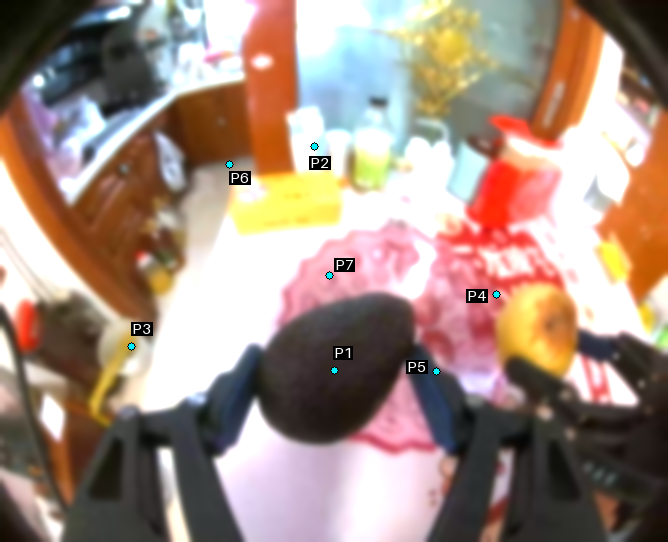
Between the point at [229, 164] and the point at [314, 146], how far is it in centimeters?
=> 173.5 cm
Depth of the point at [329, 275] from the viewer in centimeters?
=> 37.2 cm
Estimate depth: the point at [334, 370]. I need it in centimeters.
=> 8.4 cm
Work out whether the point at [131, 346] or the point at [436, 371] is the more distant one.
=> The point at [131, 346]
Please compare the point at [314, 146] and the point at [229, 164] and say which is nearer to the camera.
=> The point at [314, 146]
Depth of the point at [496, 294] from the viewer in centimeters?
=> 37.2 cm
